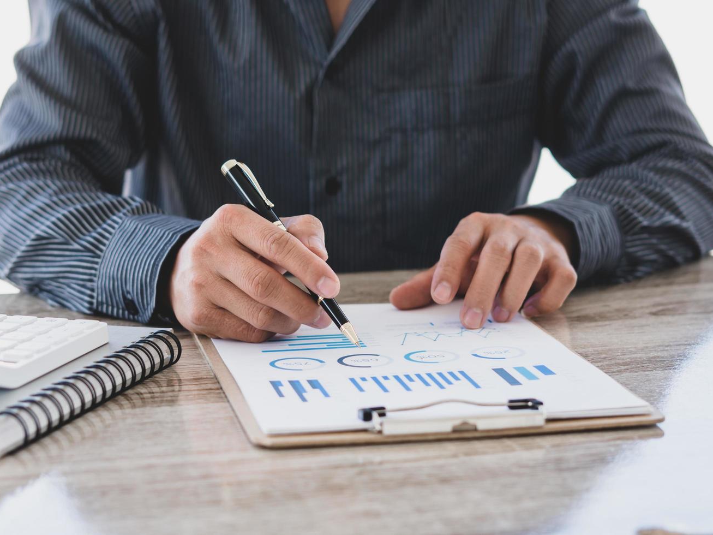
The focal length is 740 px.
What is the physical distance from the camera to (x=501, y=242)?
0.88 meters

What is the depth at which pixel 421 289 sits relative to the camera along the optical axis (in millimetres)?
874

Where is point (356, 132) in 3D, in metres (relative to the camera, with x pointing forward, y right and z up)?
(1.26, 0.00, 0.23)

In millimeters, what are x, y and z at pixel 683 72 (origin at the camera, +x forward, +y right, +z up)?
(3970, 1736, 1035)

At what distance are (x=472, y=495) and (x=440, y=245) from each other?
36.9 inches

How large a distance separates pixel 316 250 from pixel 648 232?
0.60 meters

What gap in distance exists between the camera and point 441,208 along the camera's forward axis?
1.35m

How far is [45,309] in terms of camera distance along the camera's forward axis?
0.91m

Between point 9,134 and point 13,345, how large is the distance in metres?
0.62

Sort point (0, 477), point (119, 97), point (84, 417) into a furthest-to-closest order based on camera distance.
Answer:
point (119, 97) > point (84, 417) > point (0, 477)

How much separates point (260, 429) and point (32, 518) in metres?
0.16

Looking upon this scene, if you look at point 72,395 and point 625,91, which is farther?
point 625,91

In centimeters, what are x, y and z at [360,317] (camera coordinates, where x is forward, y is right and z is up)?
(84, 0, -6)

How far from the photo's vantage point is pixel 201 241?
0.76 m

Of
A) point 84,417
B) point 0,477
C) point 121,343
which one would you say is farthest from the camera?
point 121,343

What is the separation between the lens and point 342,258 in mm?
1333

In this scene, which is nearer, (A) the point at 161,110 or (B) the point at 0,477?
(B) the point at 0,477

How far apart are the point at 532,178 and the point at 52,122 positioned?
36.0 inches

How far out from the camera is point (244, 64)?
4.00 feet

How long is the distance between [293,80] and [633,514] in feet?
3.10

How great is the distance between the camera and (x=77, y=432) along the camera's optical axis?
1.79 ft

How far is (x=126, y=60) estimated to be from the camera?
117 cm

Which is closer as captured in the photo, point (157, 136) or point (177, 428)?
point (177, 428)
